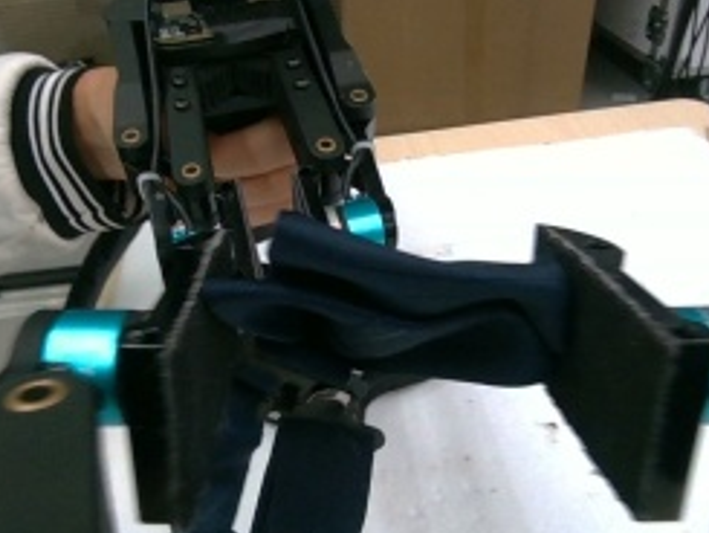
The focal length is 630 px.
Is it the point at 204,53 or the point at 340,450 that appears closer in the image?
the point at 340,450

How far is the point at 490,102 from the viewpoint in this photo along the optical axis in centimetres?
198.8

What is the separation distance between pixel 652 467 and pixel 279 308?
0.186 ft

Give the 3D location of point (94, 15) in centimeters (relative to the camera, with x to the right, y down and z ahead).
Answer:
(-78.0, -74.9, 181.5)

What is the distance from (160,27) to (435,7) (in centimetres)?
176.3

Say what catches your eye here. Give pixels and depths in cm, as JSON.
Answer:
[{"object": "strap", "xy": [383, 308], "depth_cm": 10.0}, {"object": "buckle", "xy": [328, 406], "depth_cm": 11.0}]

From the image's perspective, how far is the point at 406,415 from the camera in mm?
348

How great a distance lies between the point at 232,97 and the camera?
20.1 centimetres

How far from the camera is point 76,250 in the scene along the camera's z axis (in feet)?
1.069

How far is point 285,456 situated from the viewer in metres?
0.109

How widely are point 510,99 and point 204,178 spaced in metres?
1.966

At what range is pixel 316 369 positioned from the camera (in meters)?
0.107

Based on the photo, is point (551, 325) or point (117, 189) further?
point (117, 189)

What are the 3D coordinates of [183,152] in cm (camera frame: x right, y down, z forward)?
(-4.5, -3.0, 16.3)

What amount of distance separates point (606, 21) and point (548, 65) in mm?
508

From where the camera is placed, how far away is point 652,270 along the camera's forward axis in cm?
43.3

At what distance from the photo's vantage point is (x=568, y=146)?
580 millimetres

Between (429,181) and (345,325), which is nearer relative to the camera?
(345,325)
